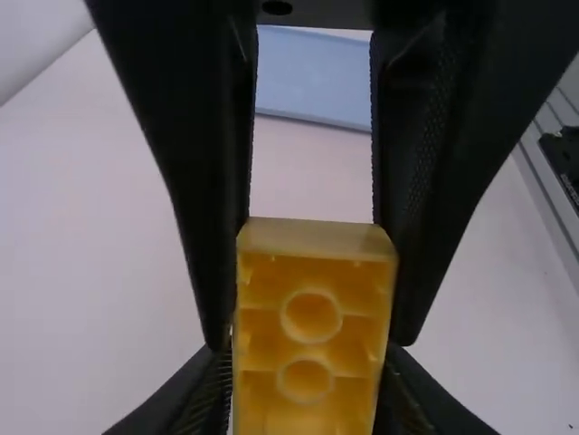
**How far off is the surface at x=18, y=238 from the surface at x=407, y=380? [cm] No need to be exact.**
Approximately 37 centimeters

**Checking: how far is the surface at x=18, y=238 from my camera right now? [cm] No need to be exact.**
Approximately 32 centimeters

**How far is the surface at x=124, y=412 from me, looking through this camera? [cm] No need to be exact.**
Approximately 24 centimeters

**In this photo, does the surface at x=494, y=286 lie less than 14 centimeters from the point the shot was taken from? Write 1 for yes and 0 for no.**
0

